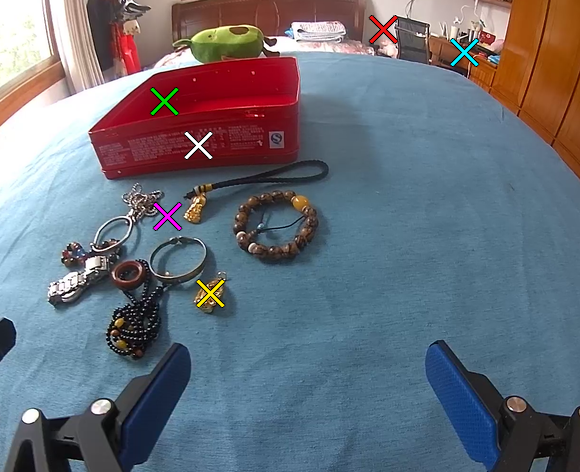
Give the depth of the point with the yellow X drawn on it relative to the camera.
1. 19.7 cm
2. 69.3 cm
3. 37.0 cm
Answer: 1. 19.7 cm
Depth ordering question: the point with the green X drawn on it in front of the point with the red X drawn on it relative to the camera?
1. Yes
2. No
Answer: 1. Yes
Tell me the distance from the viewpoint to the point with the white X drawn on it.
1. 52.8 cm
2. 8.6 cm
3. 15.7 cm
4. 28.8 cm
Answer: 4. 28.8 cm
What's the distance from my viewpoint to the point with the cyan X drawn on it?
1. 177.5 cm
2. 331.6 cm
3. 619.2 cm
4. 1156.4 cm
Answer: 1. 177.5 cm
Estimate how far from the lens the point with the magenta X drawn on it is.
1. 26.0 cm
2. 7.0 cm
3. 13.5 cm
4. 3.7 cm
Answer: 1. 26.0 cm
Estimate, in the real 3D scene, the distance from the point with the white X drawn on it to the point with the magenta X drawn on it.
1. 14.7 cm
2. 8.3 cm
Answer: 2. 8.3 cm
